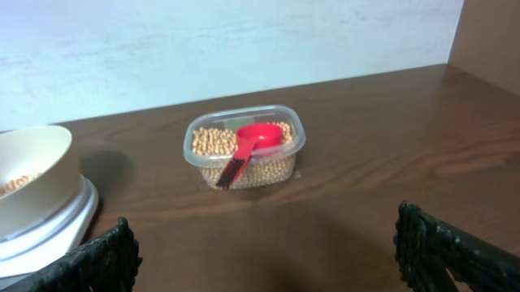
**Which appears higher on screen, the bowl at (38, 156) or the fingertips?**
In the picture, the bowl at (38, 156) appears higher than the fingertips.

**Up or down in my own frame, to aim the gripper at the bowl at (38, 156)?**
In the gripper frame, the vertical direction toward the bowl at (38, 156) is down.

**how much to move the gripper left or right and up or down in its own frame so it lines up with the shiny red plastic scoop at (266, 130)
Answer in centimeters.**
The alignment correction needed for the shiny red plastic scoop at (266, 130) in the gripper's frame is 1.1 cm right and 7.0 cm down.

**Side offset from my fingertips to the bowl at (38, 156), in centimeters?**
With respect to the gripper tips, the lateral displacement of the bowl at (38, 156) is 31.4 cm left.

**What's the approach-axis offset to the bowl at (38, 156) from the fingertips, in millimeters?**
Measured along the approach axis, the fingertips are short of the bowl at (38, 156) by 258 mm.

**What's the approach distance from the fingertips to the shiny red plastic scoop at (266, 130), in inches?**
For the fingertips to be even with the shiny red plastic scoop at (266, 130), the arm must advance 11.3 in.

